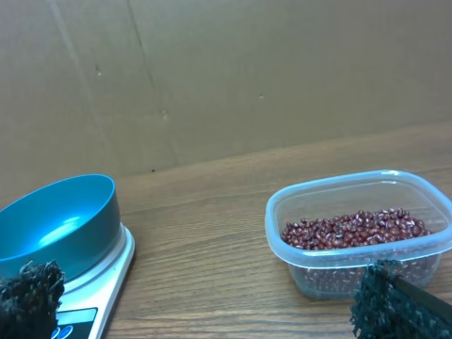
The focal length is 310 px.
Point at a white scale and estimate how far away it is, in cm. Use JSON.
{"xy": [93, 290], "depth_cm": 33.8}
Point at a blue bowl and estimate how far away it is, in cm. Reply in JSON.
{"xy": [57, 225], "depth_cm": 43.2}
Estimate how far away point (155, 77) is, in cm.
56.9
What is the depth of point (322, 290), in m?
0.274
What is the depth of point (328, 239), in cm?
29.5
